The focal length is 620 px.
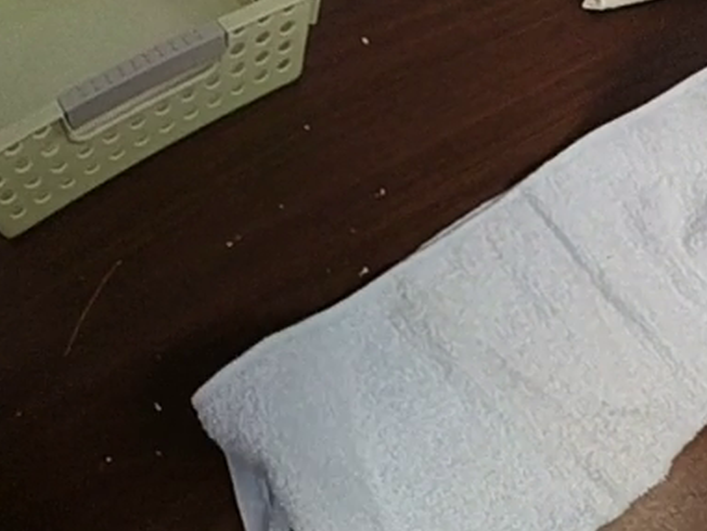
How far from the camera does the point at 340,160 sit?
34.0cm

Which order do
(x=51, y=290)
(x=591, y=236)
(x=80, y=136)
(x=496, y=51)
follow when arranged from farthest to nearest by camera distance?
(x=496, y=51) > (x=591, y=236) > (x=51, y=290) > (x=80, y=136)

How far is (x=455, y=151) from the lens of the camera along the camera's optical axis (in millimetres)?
350

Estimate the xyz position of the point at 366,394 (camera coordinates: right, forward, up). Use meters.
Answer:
(0.006, 0.287, -0.060)

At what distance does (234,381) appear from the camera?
0.771 ft

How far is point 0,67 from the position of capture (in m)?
0.339

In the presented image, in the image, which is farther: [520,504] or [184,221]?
[184,221]

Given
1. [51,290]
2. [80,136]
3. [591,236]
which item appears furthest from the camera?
[591,236]

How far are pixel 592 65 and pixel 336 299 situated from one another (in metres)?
0.248

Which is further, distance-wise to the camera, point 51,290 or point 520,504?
point 51,290

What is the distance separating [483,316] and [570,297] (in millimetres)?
52

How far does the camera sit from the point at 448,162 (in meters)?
0.347

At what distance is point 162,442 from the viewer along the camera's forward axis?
0.887 feet

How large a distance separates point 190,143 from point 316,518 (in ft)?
0.690

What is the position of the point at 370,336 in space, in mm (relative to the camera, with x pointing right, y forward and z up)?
(8, 298, -34)

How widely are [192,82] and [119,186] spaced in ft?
0.233

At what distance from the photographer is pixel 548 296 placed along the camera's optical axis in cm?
31.7

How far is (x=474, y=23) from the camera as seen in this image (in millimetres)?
396

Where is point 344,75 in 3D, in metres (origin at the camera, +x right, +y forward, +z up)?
(-0.007, 0.365, 0.114)

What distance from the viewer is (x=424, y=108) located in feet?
1.182

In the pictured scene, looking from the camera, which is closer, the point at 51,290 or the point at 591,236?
the point at 51,290

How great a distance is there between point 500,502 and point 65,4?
0.396 meters

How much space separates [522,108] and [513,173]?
0.051m
